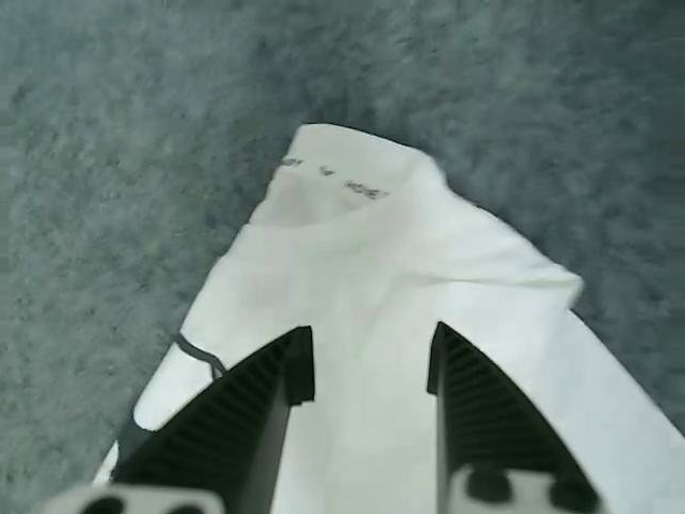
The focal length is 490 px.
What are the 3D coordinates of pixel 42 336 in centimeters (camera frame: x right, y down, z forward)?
(-14.4, 3.8, 23.4)

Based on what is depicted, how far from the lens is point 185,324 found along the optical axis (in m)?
0.210

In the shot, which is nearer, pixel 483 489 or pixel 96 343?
pixel 483 489

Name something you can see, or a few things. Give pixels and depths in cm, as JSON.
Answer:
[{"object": "white shirt", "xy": [374, 268], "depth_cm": 19.7}]

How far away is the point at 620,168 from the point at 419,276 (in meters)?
0.097

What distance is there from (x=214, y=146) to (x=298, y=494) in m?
0.161

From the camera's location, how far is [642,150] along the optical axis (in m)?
0.203

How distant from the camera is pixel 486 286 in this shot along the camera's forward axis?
0.190 meters

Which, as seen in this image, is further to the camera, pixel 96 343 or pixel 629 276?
pixel 96 343

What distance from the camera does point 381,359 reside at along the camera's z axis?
205mm

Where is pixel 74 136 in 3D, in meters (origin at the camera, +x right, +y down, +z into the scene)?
(-0.133, -0.060, 0.242)

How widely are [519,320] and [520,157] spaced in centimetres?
7.0

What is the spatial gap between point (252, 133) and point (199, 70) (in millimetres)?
42

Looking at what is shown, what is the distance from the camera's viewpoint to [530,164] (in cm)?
20.9

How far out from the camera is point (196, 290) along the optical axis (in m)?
0.226

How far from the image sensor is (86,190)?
0.238 metres

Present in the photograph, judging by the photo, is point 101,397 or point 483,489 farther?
point 101,397

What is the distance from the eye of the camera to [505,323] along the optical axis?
19.1 cm
